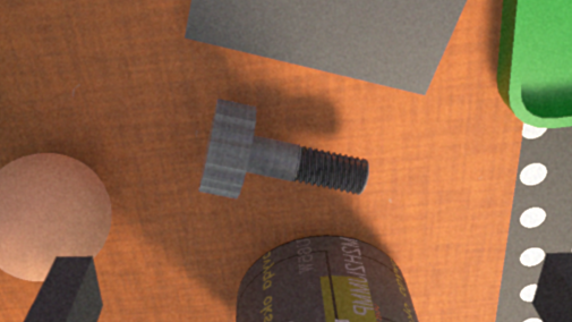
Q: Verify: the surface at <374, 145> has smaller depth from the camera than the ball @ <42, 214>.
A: nope
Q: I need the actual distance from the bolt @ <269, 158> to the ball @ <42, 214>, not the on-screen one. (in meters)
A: 0.066
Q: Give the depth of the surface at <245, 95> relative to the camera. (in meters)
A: 0.177
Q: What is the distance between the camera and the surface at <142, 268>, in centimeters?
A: 21.3
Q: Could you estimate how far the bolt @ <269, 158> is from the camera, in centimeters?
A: 16.7
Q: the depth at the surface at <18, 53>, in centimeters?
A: 16.6
